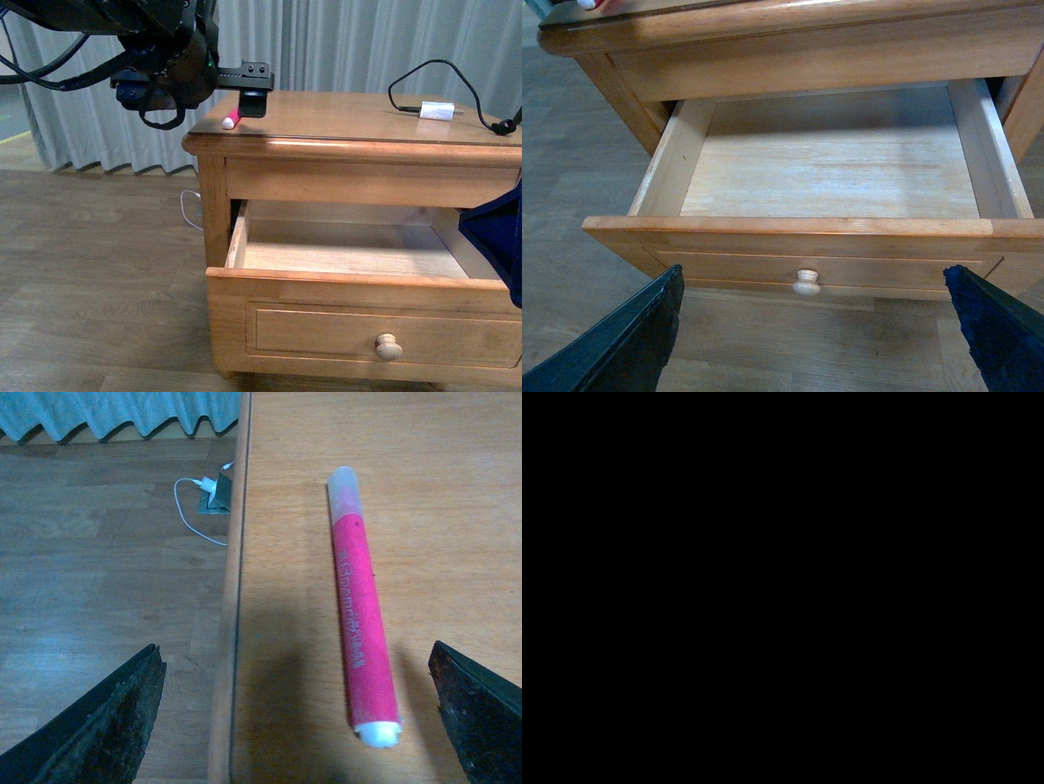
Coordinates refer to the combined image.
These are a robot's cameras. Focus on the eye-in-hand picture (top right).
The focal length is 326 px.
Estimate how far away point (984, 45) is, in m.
0.26
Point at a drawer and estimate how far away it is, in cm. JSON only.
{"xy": [832, 233], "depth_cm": 23.0}
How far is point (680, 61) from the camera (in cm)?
30.0
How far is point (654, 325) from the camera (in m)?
0.08
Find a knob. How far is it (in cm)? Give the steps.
Position in the image: (807, 282)
Endpoints: (806, 269), (806, 295)
Size in pixels = 295 − 269 = 26 px
Physical size ≈ 2.2 cm
Depth = focal length × physical size ÷ size in pixels = 326 × 2.2 ÷ 26 = 27.6 cm
